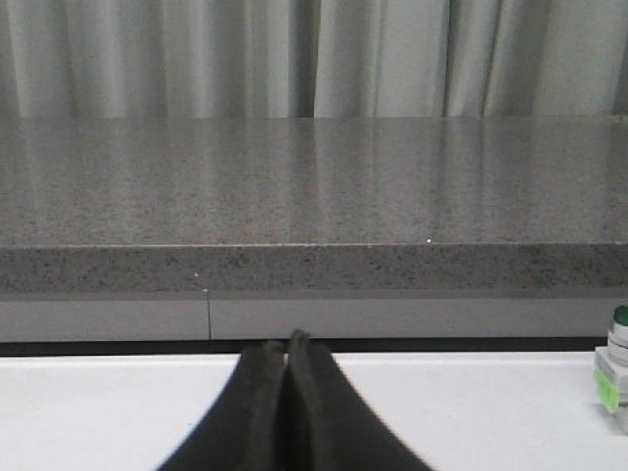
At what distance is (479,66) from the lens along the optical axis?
41.95 inches

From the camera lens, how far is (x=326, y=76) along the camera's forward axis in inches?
41.63

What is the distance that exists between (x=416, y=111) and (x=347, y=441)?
1.038 m

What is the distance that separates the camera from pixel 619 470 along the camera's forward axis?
1.374 ft

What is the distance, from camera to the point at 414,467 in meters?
0.078

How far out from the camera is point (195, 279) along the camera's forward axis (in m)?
0.521

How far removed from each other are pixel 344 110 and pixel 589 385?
2.253 ft

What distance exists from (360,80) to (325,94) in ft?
0.230

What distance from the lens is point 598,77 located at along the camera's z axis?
111.3cm

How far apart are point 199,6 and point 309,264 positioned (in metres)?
0.645

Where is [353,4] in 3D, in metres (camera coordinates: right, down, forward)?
(0.062, -0.359, 1.042)

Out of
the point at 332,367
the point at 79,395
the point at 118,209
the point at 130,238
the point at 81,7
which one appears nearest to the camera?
the point at 332,367

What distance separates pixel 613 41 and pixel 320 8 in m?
0.472

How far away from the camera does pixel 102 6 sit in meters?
1.012

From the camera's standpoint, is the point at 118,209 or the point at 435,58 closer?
the point at 118,209

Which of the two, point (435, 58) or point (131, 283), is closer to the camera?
point (131, 283)

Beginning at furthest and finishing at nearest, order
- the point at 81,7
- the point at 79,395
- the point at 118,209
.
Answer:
the point at 81,7 → the point at 118,209 → the point at 79,395

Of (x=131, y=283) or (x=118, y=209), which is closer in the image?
(x=131, y=283)

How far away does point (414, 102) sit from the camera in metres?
1.079

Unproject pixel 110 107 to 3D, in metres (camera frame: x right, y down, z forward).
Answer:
(-0.333, -0.209, 1.074)

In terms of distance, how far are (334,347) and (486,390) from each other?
12.6cm

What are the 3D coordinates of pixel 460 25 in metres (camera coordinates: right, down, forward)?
(0.228, -0.327, 1.051)

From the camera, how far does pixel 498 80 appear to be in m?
1.078
